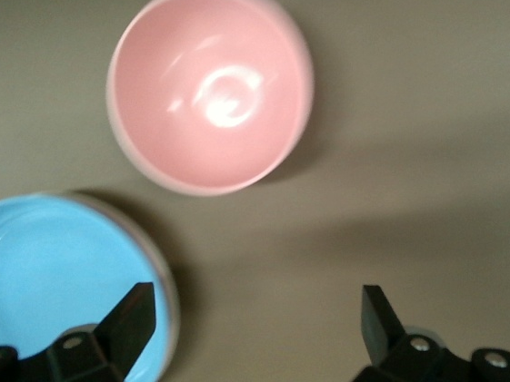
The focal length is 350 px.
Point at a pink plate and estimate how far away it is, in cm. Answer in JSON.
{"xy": [211, 78], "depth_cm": 26.5}
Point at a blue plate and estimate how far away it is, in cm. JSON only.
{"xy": [65, 263], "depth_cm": 29.9}
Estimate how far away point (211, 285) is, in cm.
30.0
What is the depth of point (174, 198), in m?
0.30
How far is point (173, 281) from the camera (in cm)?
29.5
